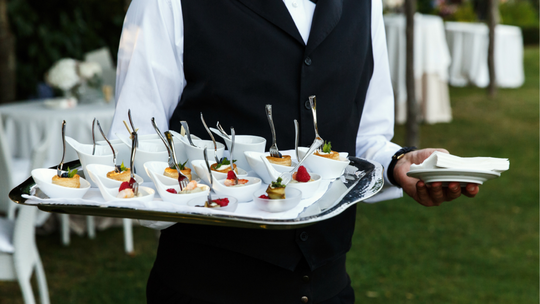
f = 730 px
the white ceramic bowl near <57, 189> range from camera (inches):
43.2
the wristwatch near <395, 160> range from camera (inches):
55.7
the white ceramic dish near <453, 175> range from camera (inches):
47.2
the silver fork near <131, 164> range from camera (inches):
44.1
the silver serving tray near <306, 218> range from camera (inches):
40.4
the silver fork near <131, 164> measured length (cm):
9.8
